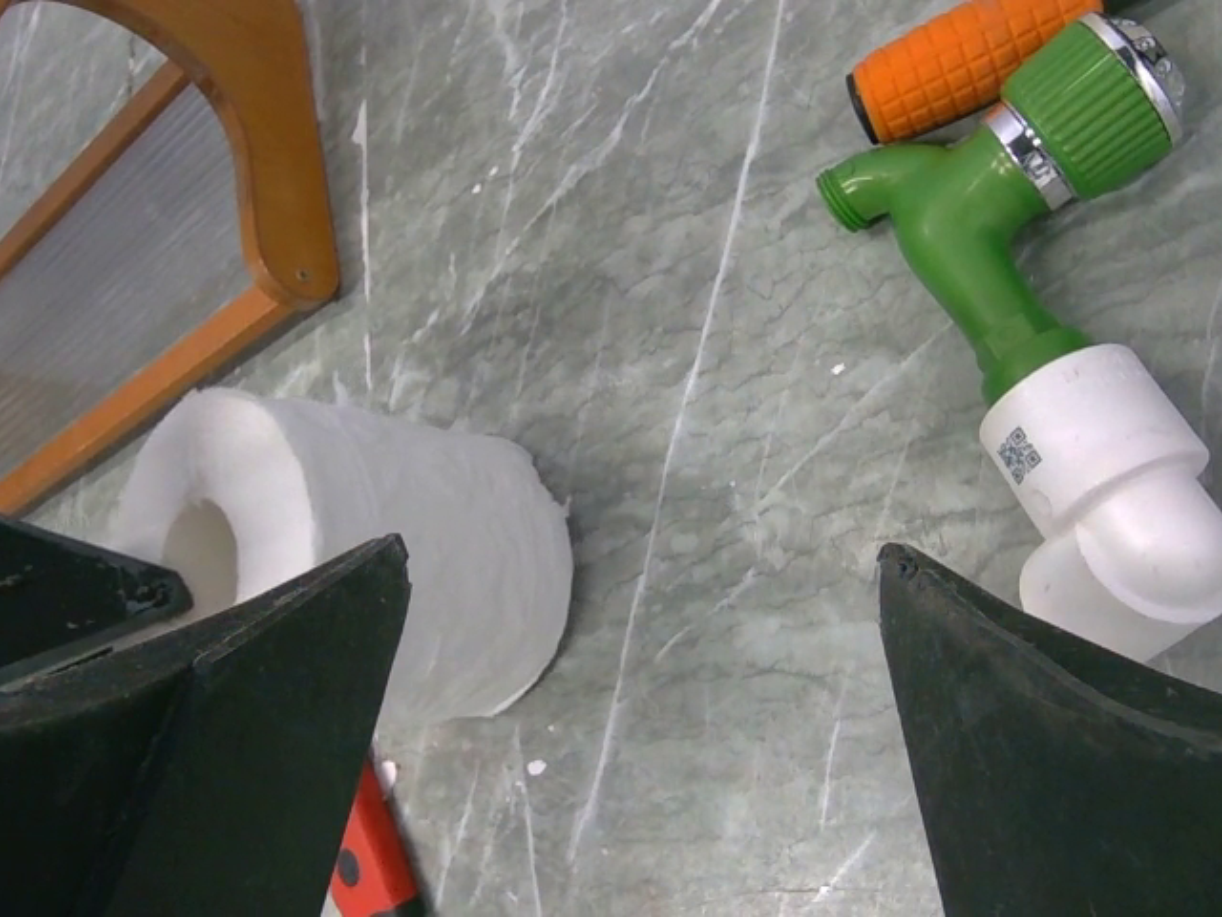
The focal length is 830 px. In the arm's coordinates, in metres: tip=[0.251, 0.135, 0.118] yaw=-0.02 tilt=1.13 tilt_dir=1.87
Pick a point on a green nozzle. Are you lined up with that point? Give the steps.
Green nozzle: pixel (1083, 128)
Going straight down, the gripper lands at: (858, 571)
Error right in the picture ≈ 0.071 m
Error up in the picture ≈ 0.099 m
Picture right, in the arm's axes = (cos(yaw), sin(yaw)) = (cos(-0.02), sin(-0.02)) = (1.000, -0.020)
Picture up, in the arm's axes = (-sin(yaw), cos(yaw)) = (0.020, 1.000)
Move = error right * picture right + error up * picture up = 0.071 * (1.000, -0.020) + 0.099 * (0.020, 1.000) = (0.073, 0.098) m
New position = tip + move = (0.251, 0.135) + (0.073, 0.098) = (0.324, 0.233) m
Distance to move = sqrt(0.073^2 + 0.098^2) = 0.122 m
Lined up (within 0.02 m)? 0.122 >= 0.02, so no
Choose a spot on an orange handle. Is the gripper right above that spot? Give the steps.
Orange handle: pixel (925, 81)
Going straight down, the gripper lands at: (858, 571)
Error right in the picture ≈ 0.033 m
Error up in the picture ≈ 0.129 m
Picture right, in the arm's axes = (cos(yaw), sin(yaw)) = (cos(-0.02), sin(-0.02)) = (1.000, -0.020)
Picture up, in the arm's axes = (-sin(yaw), cos(yaw)) = (0.020, 1.000)
Move = error right * picture right + error up * picture up = 0.033 * (1.000, -0.020) + 0.129 * (0.020, 1.000) = (0.036, 0.128) m
New position = tip + move = (0.251, 0.135) + (0.036, 0.128) = (0.287, 0.263) m
Distance to move = sqrt(0.036^2 + 0.128^2) = 0.133 m
Lined up (within 0.02 m)? 0.133 >= 0.02, so no
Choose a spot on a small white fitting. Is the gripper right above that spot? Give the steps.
Small white fitting: pixel (1095, 447)
Going straight down, the gripper lands at: (858, 571)
Error right in the picture ≈ 0.069 m
Error up in the picture ≈ 0.023 m
Picture right, in the arm's axes = (cos(yaw), sin(yaw)) = (cos(-0.02), sin(-0.02)) = (1.000, -0.020)
Picture up, in the arm's axes = (-sin(yaw), cos(yaw)) = (0.020, 1.000)
Move = error right * picture right + error up * picture up = 0.069 * (1.000, -0.020) + 0.023 * (0.020, 1.000) = (0.069, 0.022) m
New position = tip + move = (0.251, 0.135) + (0.069, 0.022) = (0.320, 0.157) m
Distance to move = sqrt(0.069^2 + 0.022^2) = 0.072 m
Lined up (within 0.02 m)? 0.072 >= 0.02, so no
